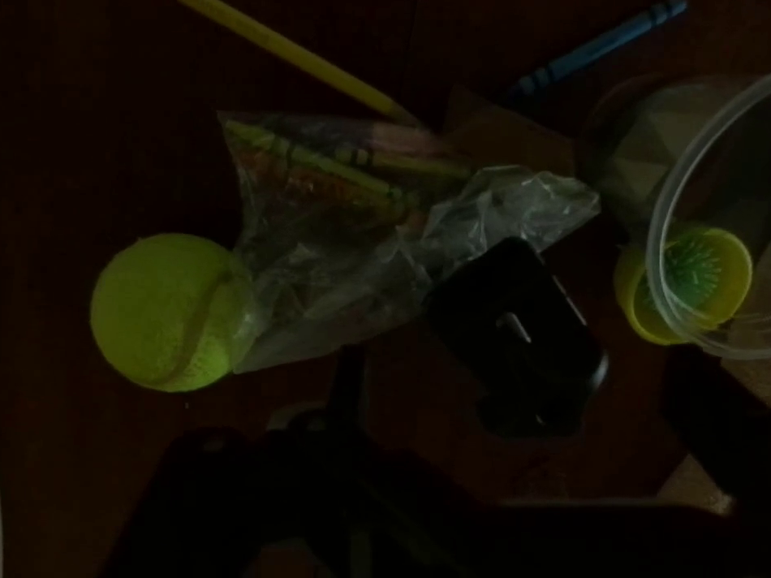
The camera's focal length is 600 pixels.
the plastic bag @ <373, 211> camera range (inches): 8.7
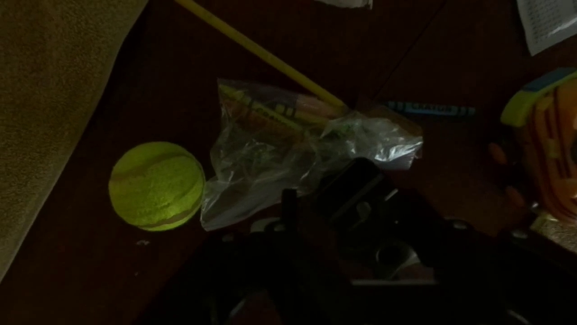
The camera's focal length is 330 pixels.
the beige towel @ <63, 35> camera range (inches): 8.7
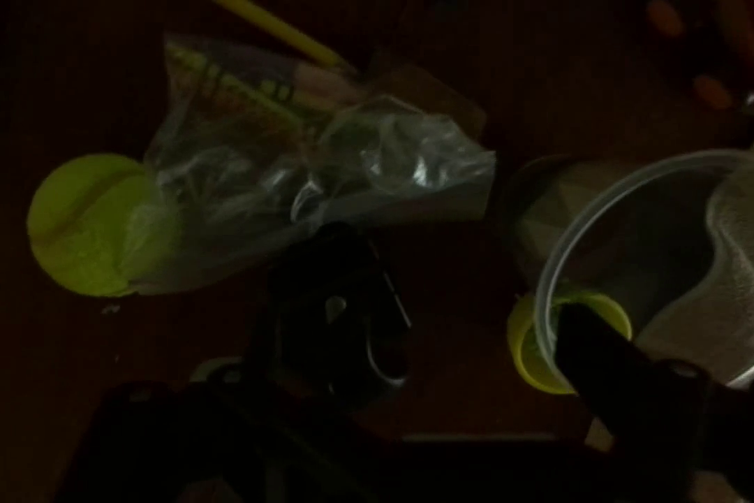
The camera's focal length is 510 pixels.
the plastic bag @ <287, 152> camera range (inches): 8.0
